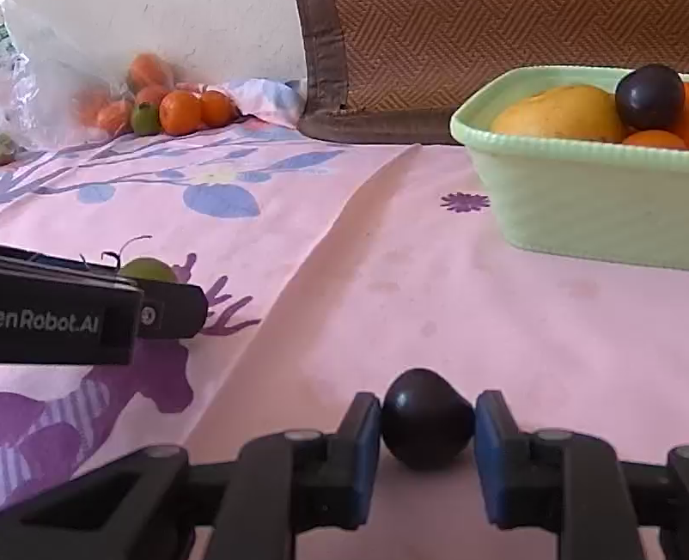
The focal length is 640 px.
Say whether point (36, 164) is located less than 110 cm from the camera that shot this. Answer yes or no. Yes.
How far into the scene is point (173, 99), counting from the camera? Close to 50.8 cm.
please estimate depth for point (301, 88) The camera is 53.5 cm from point (301, 88).
